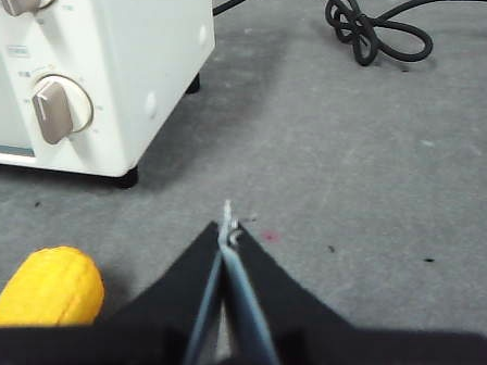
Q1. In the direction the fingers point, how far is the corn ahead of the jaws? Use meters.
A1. 0.069

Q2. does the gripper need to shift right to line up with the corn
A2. nope

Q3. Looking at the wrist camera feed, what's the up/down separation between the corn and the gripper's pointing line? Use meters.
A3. 0.073 down

